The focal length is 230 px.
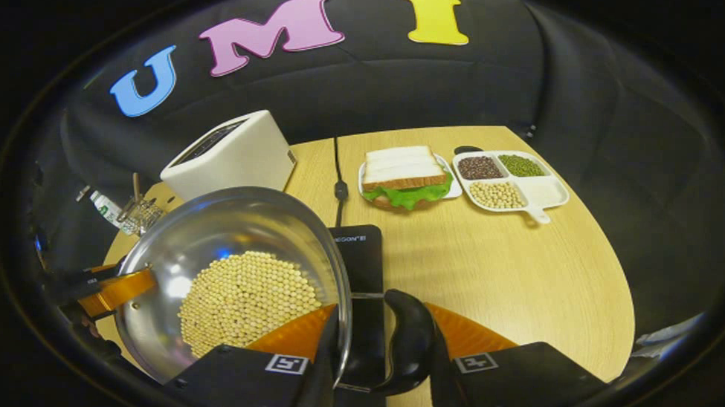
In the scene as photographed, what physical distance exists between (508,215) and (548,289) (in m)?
0.12

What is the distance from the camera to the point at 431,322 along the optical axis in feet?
0.32

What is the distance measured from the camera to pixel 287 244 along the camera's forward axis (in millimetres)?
194

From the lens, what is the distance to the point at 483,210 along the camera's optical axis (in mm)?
246

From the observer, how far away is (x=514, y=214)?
233 mm

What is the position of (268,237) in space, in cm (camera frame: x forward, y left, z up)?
(20.0, 9.0, -3.4)

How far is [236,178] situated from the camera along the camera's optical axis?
0.25 metres

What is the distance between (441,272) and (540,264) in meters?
0.12

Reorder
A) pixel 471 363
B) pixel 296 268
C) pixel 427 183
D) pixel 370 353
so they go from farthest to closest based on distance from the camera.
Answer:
pixel 427 183 > pixel 296 268 > pixel 370 353 > pixel 471 363

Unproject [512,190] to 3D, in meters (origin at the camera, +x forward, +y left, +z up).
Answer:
(0.250, -0.198, 0.027)

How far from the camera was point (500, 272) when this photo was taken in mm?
181

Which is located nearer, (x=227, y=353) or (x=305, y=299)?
(x=227, y=353)

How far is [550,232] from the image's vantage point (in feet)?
0.66

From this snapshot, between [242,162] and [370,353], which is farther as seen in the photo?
[242,162]

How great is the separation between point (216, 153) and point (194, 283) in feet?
0.56

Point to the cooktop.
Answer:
(357, 249)

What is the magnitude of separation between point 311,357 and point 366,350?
3.45 inches

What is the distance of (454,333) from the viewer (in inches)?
3.26
